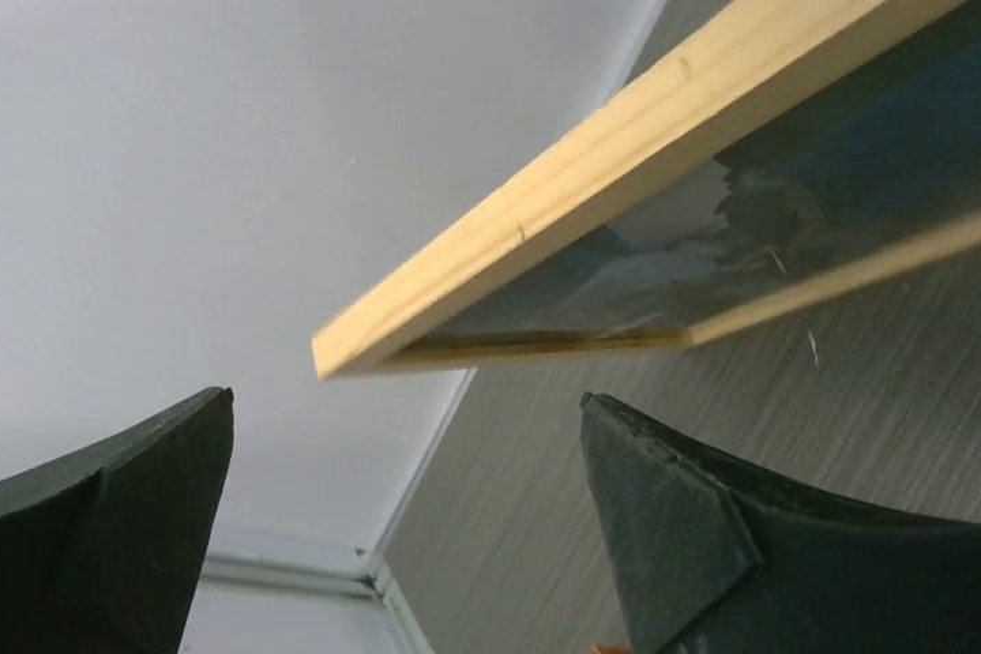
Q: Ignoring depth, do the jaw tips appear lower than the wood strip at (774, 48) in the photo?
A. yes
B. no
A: A
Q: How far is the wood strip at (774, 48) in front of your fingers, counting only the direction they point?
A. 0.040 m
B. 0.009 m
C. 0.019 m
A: A
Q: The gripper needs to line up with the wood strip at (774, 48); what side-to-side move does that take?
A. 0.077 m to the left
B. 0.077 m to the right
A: B
